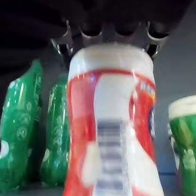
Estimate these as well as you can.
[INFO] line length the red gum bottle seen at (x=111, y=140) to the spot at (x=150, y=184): 2.3 cm
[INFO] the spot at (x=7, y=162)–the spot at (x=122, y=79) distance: 18.5 cm
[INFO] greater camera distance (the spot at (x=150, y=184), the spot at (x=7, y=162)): The spot at (x=7, y=162)
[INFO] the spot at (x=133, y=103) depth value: 7.7 cm
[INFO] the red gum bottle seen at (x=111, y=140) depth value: 7.0 cm
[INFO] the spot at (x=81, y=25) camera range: 9.6 cm
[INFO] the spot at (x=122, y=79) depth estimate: 7.9 cm
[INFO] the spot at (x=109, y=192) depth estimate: 6.1 cm
